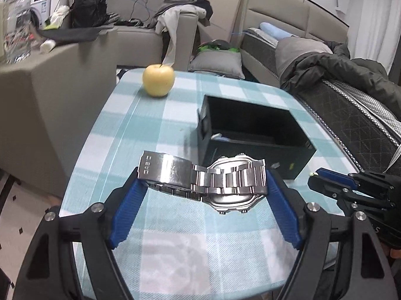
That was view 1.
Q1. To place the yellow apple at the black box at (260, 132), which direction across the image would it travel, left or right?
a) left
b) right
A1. b

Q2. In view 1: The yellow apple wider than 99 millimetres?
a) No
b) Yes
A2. a

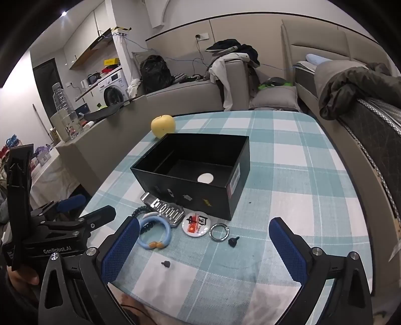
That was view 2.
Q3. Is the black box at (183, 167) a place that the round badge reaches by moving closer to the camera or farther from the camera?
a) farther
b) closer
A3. a

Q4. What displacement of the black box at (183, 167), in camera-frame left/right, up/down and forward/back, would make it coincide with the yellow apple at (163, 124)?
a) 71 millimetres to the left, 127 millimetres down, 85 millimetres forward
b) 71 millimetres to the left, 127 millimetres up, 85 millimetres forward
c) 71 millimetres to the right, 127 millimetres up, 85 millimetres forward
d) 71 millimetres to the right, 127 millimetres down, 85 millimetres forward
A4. b

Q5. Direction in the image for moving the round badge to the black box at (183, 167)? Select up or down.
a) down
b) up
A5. b

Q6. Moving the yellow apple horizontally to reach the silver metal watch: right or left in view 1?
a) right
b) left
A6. a

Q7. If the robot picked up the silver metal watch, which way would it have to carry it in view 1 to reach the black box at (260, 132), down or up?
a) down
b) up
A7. b

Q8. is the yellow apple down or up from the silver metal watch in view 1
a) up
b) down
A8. a

